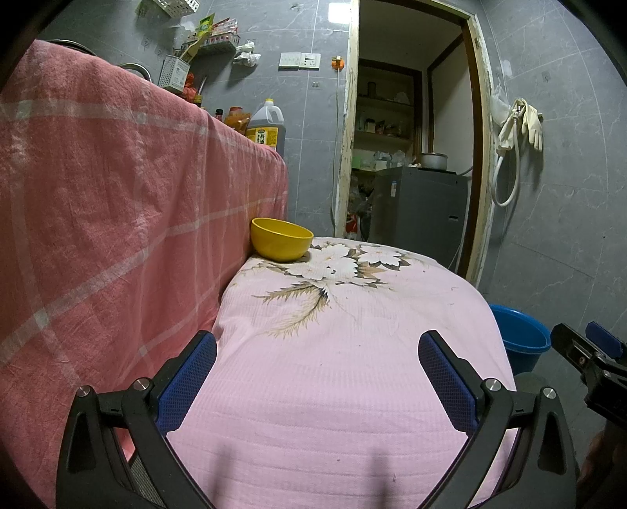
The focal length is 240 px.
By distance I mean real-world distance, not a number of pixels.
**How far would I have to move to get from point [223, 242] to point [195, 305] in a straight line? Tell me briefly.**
12.5 centimeters

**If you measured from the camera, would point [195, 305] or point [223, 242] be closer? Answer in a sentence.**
The nearer one is point [195, 305].

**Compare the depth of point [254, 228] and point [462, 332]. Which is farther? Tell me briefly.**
Looks like point [254, 228].

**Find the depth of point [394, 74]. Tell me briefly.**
176.1 centimeters from the camera.

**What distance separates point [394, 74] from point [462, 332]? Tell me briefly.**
Close to 255.2 centimeters.

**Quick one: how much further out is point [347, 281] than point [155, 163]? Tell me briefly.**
by 26.8 centimeters

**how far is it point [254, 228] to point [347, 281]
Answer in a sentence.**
The distance is about 21.4 centimeters.

